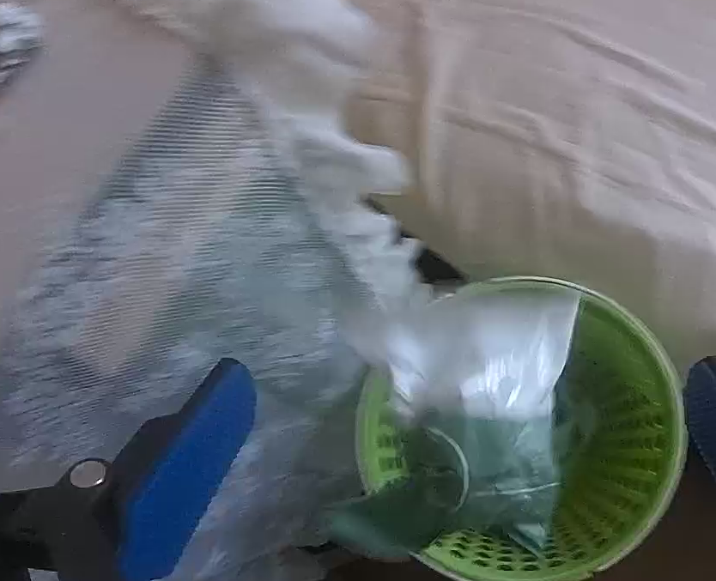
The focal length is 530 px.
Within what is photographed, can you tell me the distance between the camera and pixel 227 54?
0.774ft

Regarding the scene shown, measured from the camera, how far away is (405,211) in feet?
1.860

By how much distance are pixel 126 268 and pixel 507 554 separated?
15.74 inches

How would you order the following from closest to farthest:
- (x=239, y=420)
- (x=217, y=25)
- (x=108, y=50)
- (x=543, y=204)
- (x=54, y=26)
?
(x=239, y=420), (x=217, y=25), (x=108, y=50), (x=54, y=26), (x=543, y=204)

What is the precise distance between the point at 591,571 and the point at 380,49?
59.8 cm

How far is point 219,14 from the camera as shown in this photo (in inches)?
9.00

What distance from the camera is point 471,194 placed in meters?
0.522

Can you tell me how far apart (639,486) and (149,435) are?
44.6cm

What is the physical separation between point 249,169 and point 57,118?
0.379ft

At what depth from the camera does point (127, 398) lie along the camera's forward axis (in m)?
0.284

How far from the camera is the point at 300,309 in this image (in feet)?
1.213

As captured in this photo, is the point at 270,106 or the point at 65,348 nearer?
the point at 65,348

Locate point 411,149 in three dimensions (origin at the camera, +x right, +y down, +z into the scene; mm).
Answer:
(56, -150, 551)

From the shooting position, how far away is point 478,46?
560 mm

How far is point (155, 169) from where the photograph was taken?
0.239 meters

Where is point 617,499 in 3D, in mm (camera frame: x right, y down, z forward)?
(236, 210, 438)

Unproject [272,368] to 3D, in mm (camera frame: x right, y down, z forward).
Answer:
(-62, 56, 375)

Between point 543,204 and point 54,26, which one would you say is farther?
point 543,204

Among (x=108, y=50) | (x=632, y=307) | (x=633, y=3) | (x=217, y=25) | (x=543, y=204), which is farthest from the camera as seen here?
(x=633, y=3)

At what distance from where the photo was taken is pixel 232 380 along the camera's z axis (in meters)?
0.116

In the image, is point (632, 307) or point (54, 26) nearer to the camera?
point (54, 26)

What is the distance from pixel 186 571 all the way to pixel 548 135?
57.2cm

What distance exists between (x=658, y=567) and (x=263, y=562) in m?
0.668
